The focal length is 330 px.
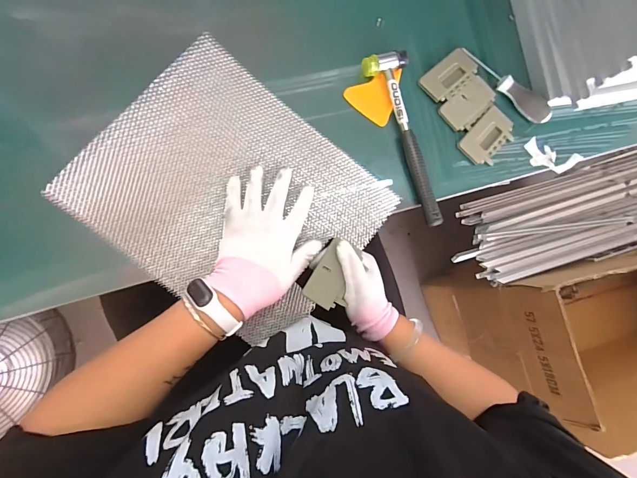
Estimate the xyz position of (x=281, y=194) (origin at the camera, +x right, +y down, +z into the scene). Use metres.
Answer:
(-0.046, -0.055, 0.414)

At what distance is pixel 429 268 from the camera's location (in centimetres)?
116.6

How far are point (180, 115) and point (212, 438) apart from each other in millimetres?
357

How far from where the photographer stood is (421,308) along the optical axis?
1.222 metres

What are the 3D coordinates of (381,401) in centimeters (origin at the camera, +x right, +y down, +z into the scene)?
(4.9, 12.7, 26.1)

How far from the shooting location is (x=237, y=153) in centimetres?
43.1

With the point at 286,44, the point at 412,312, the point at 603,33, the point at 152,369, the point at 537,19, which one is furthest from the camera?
the point at 412,312

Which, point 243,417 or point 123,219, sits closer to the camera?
point 243,417

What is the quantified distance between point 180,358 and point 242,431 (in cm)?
12.5

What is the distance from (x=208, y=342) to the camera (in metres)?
0.354

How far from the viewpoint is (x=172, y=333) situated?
344 mm

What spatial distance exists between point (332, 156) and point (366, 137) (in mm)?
671

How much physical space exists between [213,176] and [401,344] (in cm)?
31.6

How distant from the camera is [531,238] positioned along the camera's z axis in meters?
0.661

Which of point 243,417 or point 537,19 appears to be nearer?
point 243,417

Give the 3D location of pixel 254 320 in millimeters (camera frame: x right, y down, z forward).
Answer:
(-81, 104, 428)

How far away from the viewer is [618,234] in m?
0.679

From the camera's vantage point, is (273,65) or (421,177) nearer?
(421,177)

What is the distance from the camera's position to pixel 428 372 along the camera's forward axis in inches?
15.69

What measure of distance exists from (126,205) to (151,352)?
179 mm

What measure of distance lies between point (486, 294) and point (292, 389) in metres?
0.547

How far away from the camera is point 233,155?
0.430 m

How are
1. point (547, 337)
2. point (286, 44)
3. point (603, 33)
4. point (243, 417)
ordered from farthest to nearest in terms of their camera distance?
point (286, 44) → point (547, 337) → point (603, 33) → point (243, 417)
